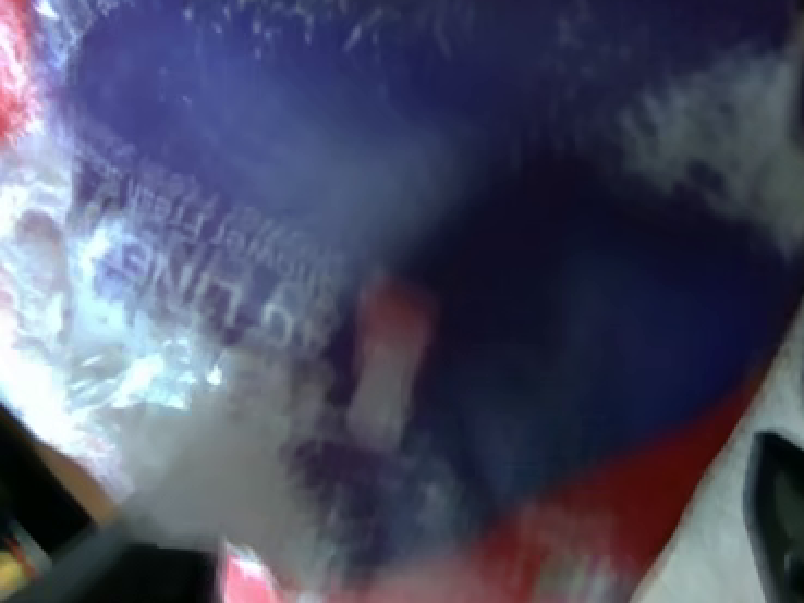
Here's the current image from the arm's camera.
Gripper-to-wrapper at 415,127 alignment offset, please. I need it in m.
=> left 0.00 m, then up 0.05 m
